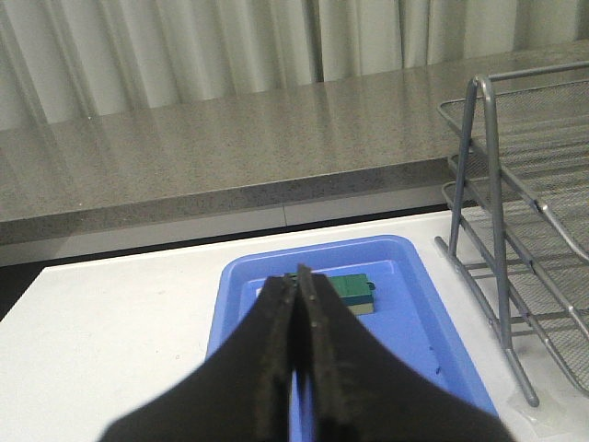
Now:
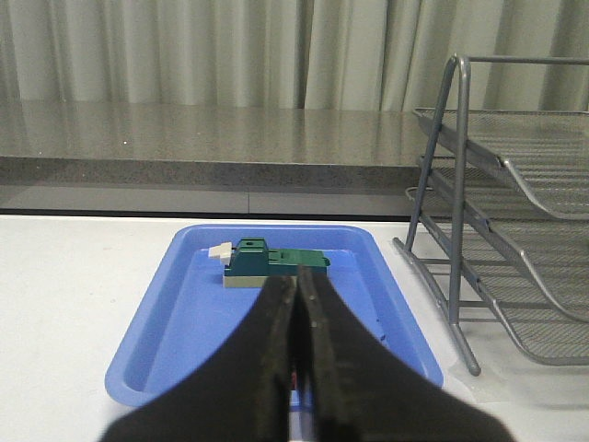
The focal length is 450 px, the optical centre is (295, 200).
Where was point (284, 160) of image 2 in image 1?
[314, 171]
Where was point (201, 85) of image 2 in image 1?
[216, 77]
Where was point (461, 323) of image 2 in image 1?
[514, 342]
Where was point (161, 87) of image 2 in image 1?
[178, 85]
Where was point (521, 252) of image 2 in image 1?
[570, 308]
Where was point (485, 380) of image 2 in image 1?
[545, 410]
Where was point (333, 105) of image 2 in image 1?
[353, 72]
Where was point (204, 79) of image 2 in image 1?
[218, 70]
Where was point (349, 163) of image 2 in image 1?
[379, 163]
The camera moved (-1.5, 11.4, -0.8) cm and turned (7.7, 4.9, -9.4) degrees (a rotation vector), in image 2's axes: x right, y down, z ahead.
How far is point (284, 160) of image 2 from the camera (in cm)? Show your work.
Same point in image 1: (314, 171)
Lens distortion: small
Corrected for the turn = (314, 171) rotated by (-7.7, -4.9, 9.4) degrees = (275, 232)
Parallax in y = 232 - 160 = 72 px
Pixels from centre = 232 - 200 = 32 px
Depth = (focal length * move down - pixels from centre * move ahead) / parallax = (450 * 11.4 - 32 * (-0.8)) / 72 = (5130 - (-25.6)) / 72 = 5155.6 / 72 = 71.6 cm
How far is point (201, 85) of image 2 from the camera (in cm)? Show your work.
Same point in image 1: (216, 77)
Lens distortion: small
Corrected for the turn = (216, 77) rotated by (-7.7, -4.9, 9.4) degrees = (195, 124)
Parallax in y = 124 - 85 = 39 px
Pixels from centre = 124 - 200 = -76 px
Depth = (focal length * move down - pixels from centre * move ahead) / parallax = (450 * 11.4 - (-76) * (-0.8)) / 39 = (5130 - 60.8) / 39 = 5069.2 / 39 = 130.0 cm
